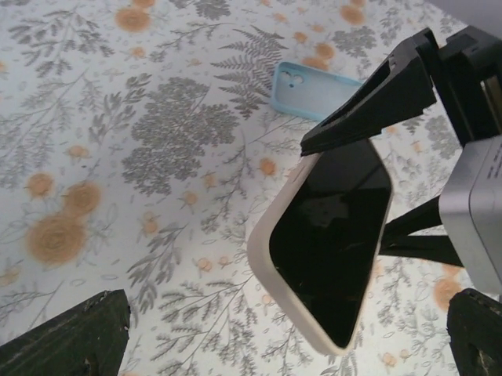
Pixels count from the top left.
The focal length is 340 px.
How far off is the phone case located at (312, 92) from the hand's fingertips (centimeters)? No need to be exact. Just the number.
39
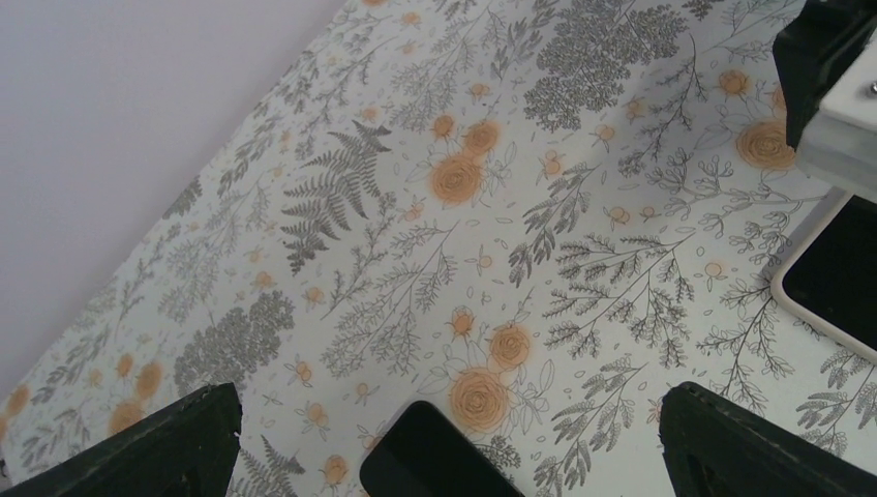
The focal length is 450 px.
How far off is the phone case located at (836, 333) from the hand's fingertips (centimeters)? No need to be exact. Just the number.
26
